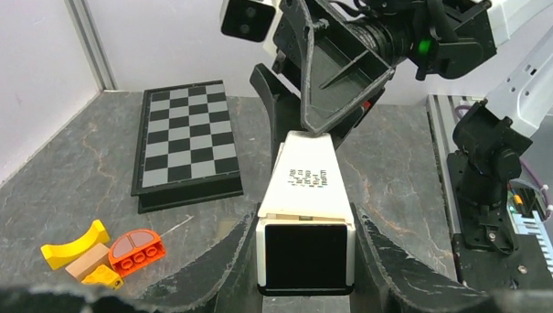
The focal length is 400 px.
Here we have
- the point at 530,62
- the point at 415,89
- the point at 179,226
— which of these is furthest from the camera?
the point at 415,89

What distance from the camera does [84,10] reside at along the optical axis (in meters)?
0.846

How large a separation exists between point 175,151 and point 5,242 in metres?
0.260

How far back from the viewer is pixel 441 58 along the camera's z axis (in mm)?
352

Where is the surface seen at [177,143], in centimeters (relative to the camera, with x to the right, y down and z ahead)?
(-16.2, -2.2, 67.5)

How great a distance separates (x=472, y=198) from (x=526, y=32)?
0.382m

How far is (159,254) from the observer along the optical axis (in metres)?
0.535

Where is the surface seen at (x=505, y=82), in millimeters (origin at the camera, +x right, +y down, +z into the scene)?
(289, -93, 474)

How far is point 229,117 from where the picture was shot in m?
0.728

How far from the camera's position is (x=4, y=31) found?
27.44 inches

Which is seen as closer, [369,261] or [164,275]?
[369,261]

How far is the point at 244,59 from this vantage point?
846 millimetres

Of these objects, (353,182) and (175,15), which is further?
(175,15)

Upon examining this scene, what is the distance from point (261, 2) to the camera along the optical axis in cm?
33.3

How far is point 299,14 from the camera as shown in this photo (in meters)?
0.281

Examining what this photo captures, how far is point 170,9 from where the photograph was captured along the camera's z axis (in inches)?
32.13

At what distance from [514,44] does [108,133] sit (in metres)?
0.793

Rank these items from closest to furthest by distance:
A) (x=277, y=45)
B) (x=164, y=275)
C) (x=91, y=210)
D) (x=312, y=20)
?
(x=312, y=20) < (x=277, y=45) < (x=164, y=275) < (x=91, y=210)

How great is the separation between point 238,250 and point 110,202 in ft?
1.921

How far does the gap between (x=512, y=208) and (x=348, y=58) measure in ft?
1.409

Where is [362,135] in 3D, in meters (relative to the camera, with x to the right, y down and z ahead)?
(0.160, -0.038, 0.721)

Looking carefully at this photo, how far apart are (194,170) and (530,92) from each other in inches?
18.49

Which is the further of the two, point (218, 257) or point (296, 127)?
point (296, 127)
